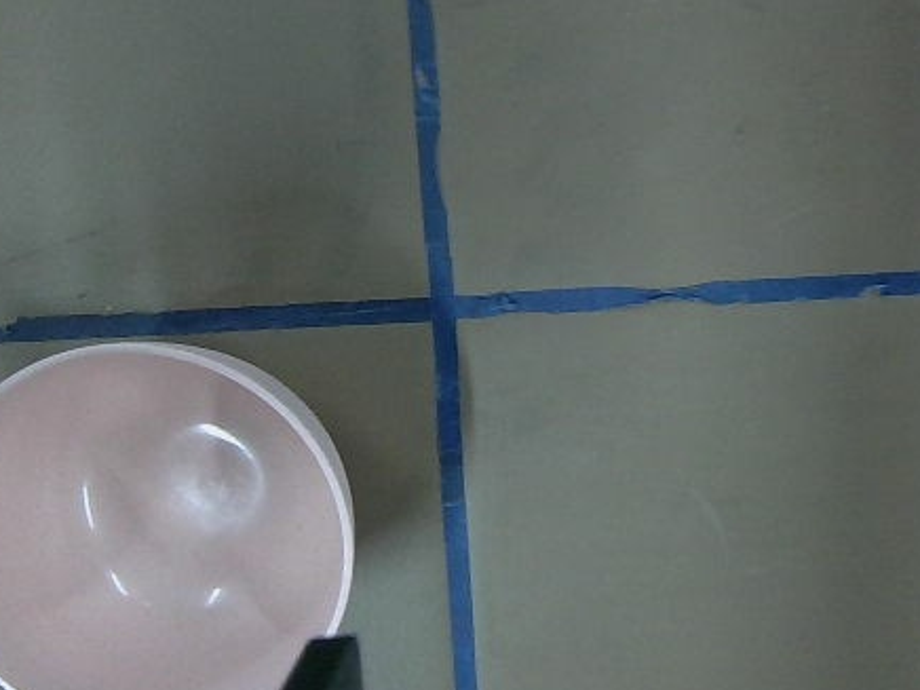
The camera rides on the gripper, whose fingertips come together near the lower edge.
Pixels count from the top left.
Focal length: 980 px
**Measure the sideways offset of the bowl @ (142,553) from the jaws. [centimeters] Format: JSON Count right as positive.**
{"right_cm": -19.9}

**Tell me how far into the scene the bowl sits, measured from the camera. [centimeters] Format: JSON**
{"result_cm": 41.2}

